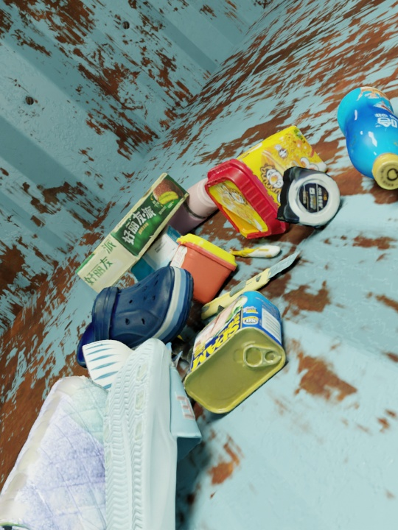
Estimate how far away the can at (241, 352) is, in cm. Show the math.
Edge pixels: (187, 394), (280, 313)
True size ≈ 12.2 cm
Apparent size = √((280 − 187)² + (394 − 313)²) = 123 px
Focal length ≈ 680 px
Distance = focal length × true size ÷ apparent size = 680 × 12.2 ÷ 123 = 67.4 cm
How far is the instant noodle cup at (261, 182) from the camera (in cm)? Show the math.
Edge pixels: (227, 218), (316, 152)
True size ≈ 14.7 cm
Apparent size = √((316 − 227)² + (218 − 152)²) = 111 px
Distance = focal length × true size ÷ apparent size = 680 × 14.7 ÷ 111 = 90.1 cm
